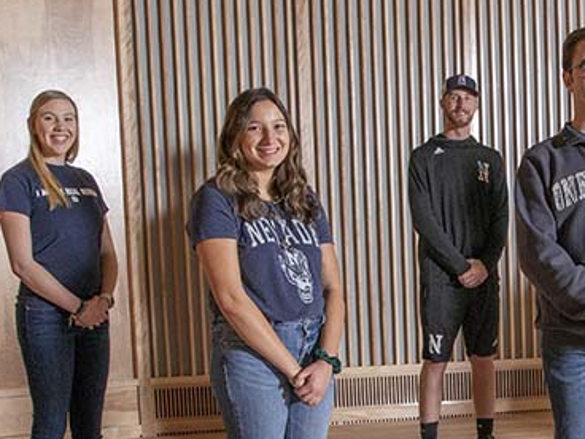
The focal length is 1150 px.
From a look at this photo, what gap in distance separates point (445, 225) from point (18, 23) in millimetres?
2567

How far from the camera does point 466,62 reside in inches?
253

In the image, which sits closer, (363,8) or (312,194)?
(312,194)

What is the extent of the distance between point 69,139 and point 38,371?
2.42 ft

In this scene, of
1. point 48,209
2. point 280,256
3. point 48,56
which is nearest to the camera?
point 280,256

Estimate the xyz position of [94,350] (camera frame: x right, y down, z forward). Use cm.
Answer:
(-62, 42, 385)

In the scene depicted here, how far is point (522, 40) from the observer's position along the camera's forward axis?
21.2 feet

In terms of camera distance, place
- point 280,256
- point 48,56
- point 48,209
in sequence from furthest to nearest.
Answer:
point 48,56, point 48,209, point 280,256

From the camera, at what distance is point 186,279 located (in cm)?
641

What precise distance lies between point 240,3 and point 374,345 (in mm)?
1972

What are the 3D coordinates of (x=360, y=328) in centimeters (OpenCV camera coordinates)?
(38, 60, 637)

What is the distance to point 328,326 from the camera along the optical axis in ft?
9.65

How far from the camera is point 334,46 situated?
251 inches

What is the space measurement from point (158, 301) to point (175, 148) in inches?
32.2

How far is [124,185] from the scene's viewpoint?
630 centimetres

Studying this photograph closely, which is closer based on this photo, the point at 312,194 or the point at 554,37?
the point at 312,194

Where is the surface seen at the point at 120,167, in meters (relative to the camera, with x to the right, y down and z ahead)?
(-0.87, -0.26, 6.30)

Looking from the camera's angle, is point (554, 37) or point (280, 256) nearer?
point (280, 256)

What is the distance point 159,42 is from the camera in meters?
6.34

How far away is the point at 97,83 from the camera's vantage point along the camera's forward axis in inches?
248

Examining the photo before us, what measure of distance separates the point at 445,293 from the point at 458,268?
16cm

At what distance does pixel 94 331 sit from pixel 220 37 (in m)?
2.84

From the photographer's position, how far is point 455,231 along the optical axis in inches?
193
